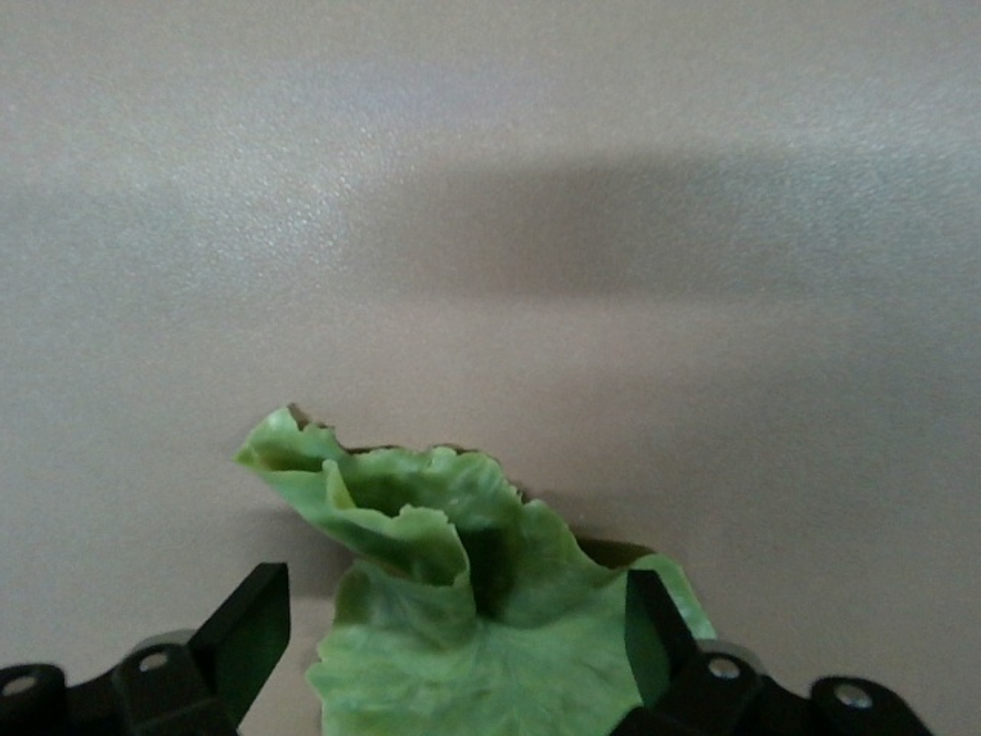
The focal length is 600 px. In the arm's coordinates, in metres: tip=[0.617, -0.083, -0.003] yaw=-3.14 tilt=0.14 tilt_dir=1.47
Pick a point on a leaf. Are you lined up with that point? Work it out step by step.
Leaf: at (479, 624)
Where the gripper would land: (458, 599)
Error right in the picture ≈ 0.005 m
Error up in the picture ≈ -0.007 m
Picture right, in the arm's axes = (cos(yaw), sin(yaw)) = (cos(-3.14), sin(-3.14)) = (-1.000, -0.002)
Picture up, in the arm's axes = (-sin(yaw), cos(yaw)) = (0.002, -1.000)
Move = error right × picture right + error up × picture up = 0.005 × (-1.000, -0.002) + (-0.007) × (0.002, -1.000) = (-0.005, 0.007) m
New position = tip + move = (0.617, -0.083) + (-0.005, 0.007) = (0.612, -0.076) m
Length of the move = √((-0.005)² + 0.007²) = 0.009 m
Lined up (within 0.02 m)? 0.009 < 0.02, so yes
